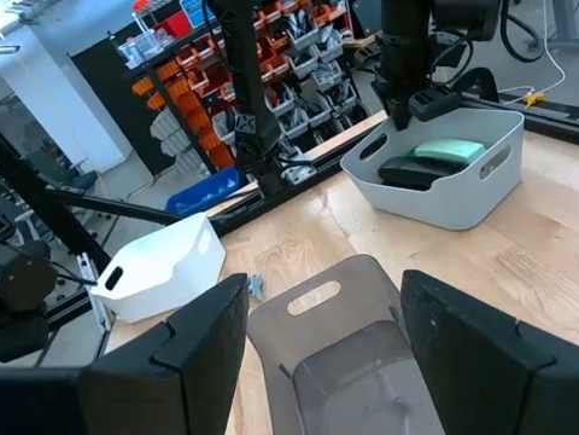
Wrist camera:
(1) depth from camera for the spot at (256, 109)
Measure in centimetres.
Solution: The depth is 65.5 centimetres.
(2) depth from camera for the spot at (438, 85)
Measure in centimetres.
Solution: The depth is 50.6 centimetres.
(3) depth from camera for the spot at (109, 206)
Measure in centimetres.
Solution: The depth is 69.8 centimetres.
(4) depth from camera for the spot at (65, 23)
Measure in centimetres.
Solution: The depth is 398.3 centimetres.
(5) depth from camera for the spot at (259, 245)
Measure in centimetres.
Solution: The depth is 65.9 centimetres.
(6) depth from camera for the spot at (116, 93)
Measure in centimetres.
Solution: The depth is 407.5 centimetres.
